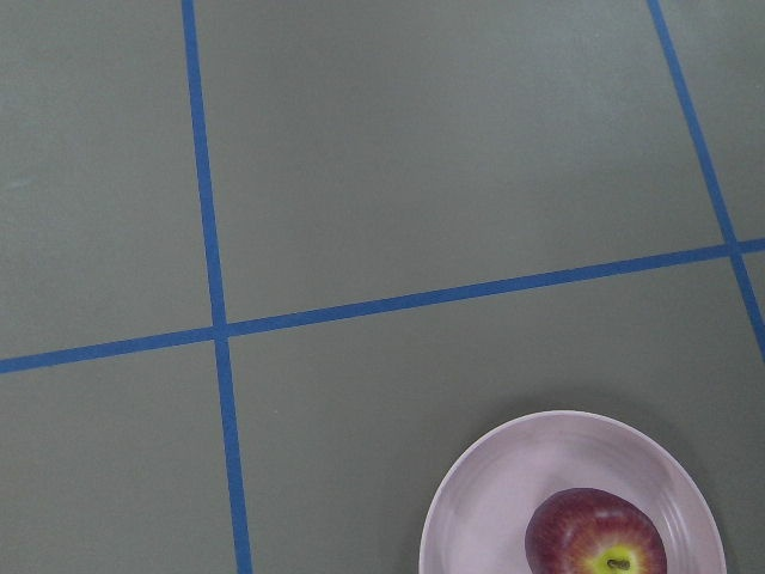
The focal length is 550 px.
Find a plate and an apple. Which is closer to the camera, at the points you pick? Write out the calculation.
Plate: pixel (538, 455), depth ≈ 39.6 cm
Apple: pixel (586, 531), depth ≈ 32.5 cm
Depths: 32.5 < 39.6
Answer: apple
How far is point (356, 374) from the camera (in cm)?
41.3
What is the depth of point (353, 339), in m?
0.42
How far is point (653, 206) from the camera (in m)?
0.45
